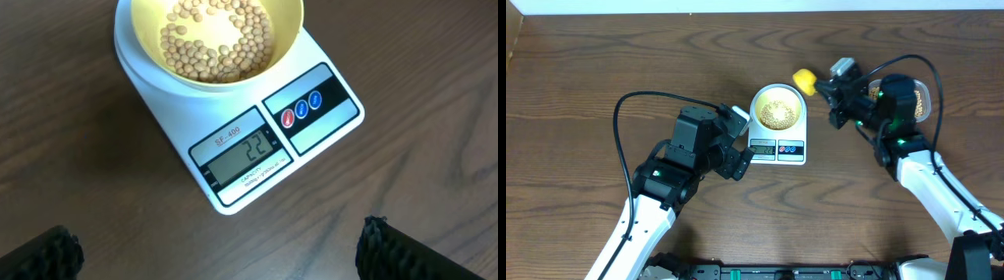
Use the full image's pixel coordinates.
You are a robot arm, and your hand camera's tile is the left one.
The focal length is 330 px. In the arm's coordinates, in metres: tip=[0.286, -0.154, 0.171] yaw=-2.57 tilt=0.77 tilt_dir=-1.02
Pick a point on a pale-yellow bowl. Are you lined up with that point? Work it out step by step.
Pale-yellow bowl: at (209, 4)
Going straight down, the gripper lands at: (211, 237)
Error right in the image ≈ -0.006 m
Error up in the image ≈ 0.185 m
Image right, in the arm's axes = (cos(yaw), sin(yaw)) = (cos(-2.57), sin(-2.57)) = (-0.841, -0.541)
Image up, in the arm's axes = (-sin(yaw), cos(yaw)) = (0.541, -0.841)
Move = error right × image right + error up × image up = -0.006 × (-0.841, -0.541) + 0.185 × (0.541, -0.841) = (0.105, -0.152) m
New position = tip + move = (0.286, -0.154) + (0.105, -0.152) = (0.391, -0.306) m
Distance to move = √(0.105² + (-0.152)²) = 0.185 m
Lined up (within 0.02 m)? 0.185 ≥ 0.02, so no
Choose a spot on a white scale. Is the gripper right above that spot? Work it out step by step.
White scale: at (298, 116)
Going straight down, the gripper lands at: (211, 237)
Error right in the image ≈ 0.070 m
Error up in the image ≈ 0.096 m
Image right, in the arm's axes = (cos(yaw), sin(yaw)) = (cos(-2.57), sin(-2.57)) = (-0.841, -0.541)
Image up, in the arm's axes = (-sin(yaw), cos(yaw)) = (0.541, -0.841)
Move = error right × image right + error up × image up = 0.070 × (-0.841, -0.541) + 0.096 × (0.541, -0.841) = (-0.007, -0.119) m
New position = tip + move = (0.286, -0.154) + (-0.007, -0.119) = (0.279, -0.273) m
Distance to move = √((-0.007)² + (-0.119)²) = 0.119 m
Lined up (within 0.02 m)? 0.119 ≥ 0.02, so no
